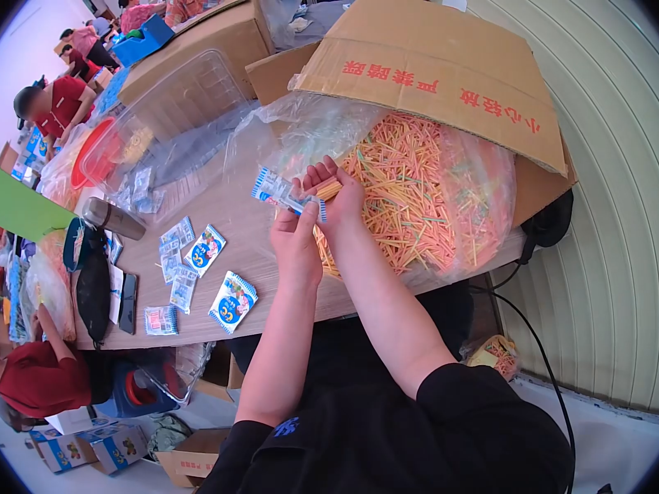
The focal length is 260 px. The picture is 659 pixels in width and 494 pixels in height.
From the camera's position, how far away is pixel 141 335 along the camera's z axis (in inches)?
19.14

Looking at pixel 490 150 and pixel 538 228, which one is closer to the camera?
pixel 490 150

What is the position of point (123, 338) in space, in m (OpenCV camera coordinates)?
(-0.554, 0.247, 0.482)

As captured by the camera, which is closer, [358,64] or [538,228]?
[358,64]

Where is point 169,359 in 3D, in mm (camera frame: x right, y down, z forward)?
(-645, 455, 802)

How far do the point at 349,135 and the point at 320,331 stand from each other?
41.4cm

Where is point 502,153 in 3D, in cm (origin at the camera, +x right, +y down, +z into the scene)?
(30.8, -16.6, 35.3)

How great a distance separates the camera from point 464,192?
440 mm

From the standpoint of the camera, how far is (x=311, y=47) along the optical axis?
296 mm

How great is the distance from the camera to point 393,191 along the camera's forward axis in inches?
17.68

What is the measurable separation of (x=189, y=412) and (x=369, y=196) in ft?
4.465

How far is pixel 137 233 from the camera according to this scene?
1.786 ft

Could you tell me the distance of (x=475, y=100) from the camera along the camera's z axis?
25.2cm

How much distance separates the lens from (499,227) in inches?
16.52

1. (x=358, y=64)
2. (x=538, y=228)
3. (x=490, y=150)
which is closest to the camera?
(x=358, y=64)

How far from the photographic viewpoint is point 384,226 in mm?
464

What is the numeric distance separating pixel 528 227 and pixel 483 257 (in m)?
0.141

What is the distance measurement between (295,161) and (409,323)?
1.223ft

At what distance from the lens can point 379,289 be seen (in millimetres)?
344

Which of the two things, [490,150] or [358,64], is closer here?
[358,64]

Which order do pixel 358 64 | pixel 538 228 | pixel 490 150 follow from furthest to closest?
pixel 538 228 → pixel 490 150 → pixel 358 64

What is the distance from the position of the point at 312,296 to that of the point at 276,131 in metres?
0.321

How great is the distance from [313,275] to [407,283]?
7.65 inches
